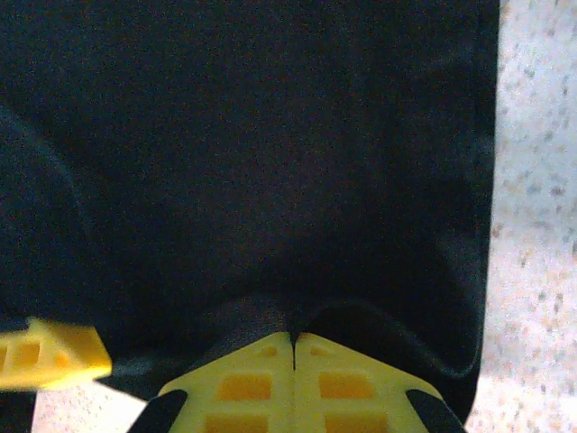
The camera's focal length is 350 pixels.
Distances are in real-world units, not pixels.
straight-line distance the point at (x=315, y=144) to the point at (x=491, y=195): 2.8 inches
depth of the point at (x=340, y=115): 5.8 inches
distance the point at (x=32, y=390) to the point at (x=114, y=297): 2.7 inches
